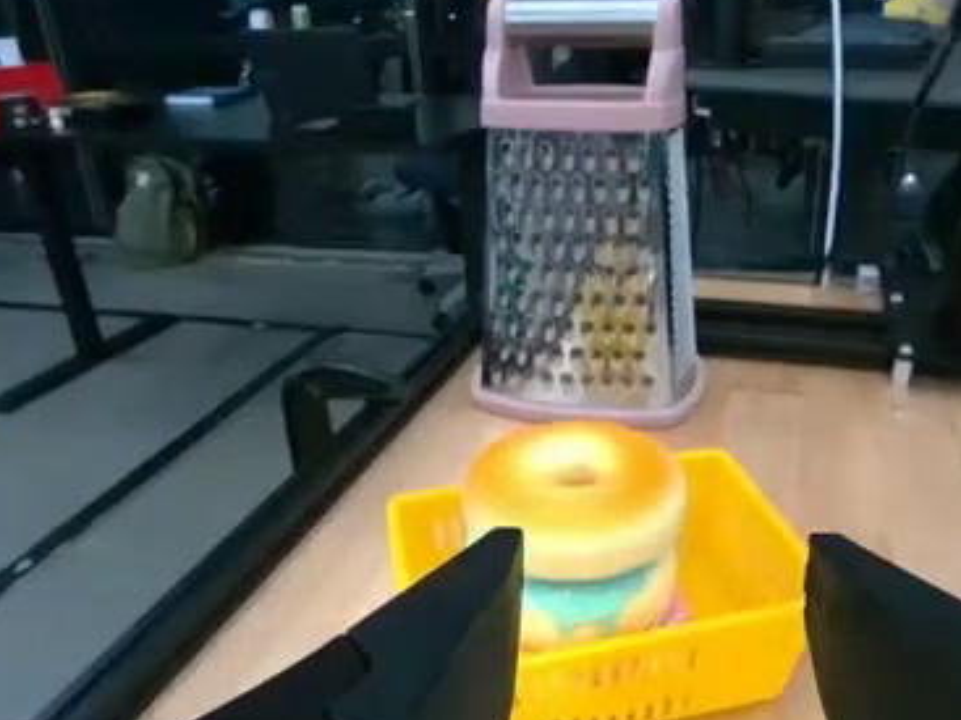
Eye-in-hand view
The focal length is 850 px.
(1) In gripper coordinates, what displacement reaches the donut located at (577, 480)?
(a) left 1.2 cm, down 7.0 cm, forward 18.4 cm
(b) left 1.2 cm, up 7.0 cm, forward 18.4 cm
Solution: (a) left 1.2 cm, down 7.0 cm, forward 18.4 cm
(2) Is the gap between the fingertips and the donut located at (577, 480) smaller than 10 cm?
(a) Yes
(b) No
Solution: (b) No
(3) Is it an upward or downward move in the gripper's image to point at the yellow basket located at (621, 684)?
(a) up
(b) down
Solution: (b) down
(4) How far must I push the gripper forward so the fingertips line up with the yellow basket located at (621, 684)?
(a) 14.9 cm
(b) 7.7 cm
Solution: (a) 14.9 cm
